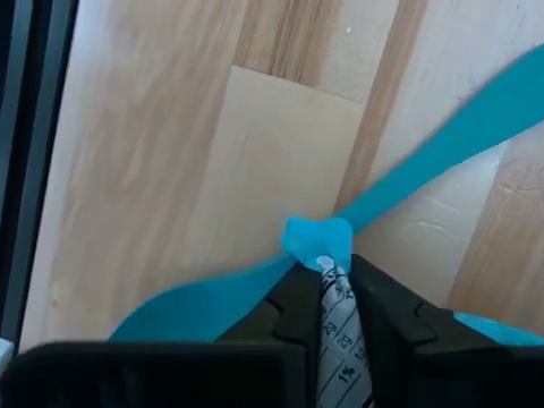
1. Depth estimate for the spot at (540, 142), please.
3.9 inches
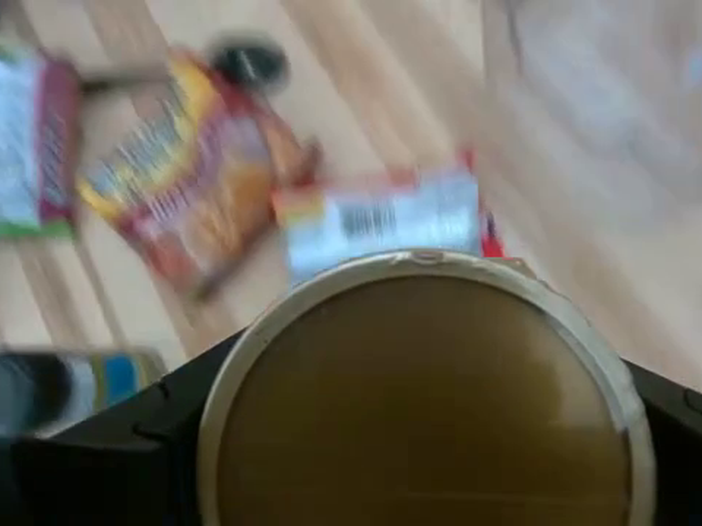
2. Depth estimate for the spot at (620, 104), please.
11.3 inches
